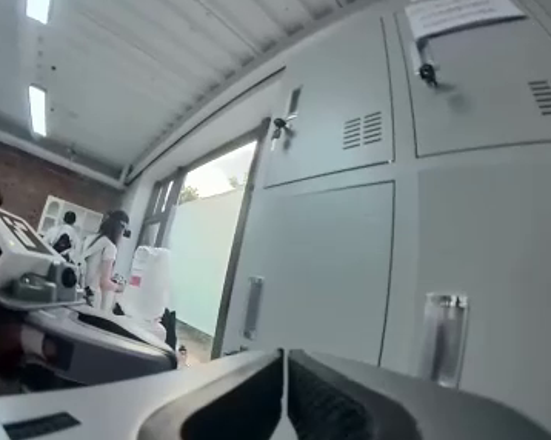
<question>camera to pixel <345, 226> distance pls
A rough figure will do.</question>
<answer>32 cm</answer>
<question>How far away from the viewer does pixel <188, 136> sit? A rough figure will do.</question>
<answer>254 cm</answer>
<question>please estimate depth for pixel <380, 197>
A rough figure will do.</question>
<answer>30 cm</answer>
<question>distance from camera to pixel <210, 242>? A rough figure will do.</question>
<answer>206 cm</answer>
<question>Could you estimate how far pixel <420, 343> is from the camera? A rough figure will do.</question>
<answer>20 cm</answer>
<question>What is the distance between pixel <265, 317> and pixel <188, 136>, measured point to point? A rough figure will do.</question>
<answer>265 cm</answer>
